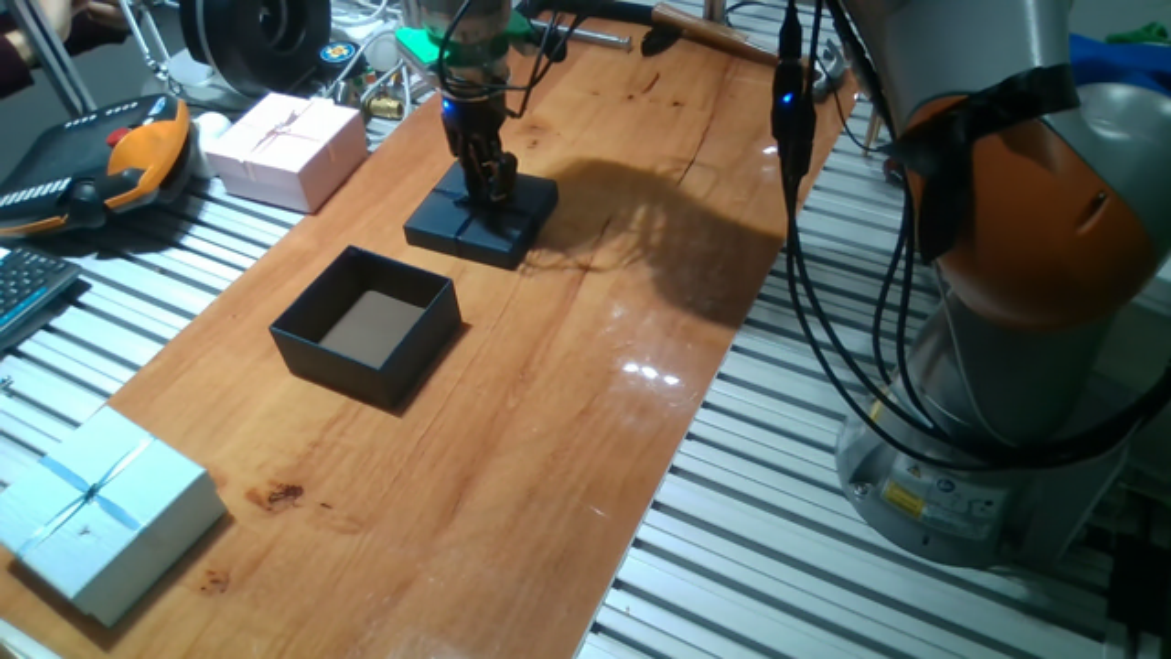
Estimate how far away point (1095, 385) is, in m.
0.651
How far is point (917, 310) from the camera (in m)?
0.722
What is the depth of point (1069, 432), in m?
0.661
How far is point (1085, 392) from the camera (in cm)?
65.0
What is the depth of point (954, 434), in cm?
68.0
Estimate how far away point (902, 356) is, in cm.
71.4
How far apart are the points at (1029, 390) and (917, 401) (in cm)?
8.3
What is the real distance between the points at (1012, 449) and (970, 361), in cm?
7.7
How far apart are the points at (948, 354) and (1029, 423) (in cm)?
7.8
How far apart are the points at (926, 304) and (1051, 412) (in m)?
0.128
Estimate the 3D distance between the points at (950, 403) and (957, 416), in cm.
1.1
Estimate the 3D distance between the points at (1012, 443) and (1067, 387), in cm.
5.9
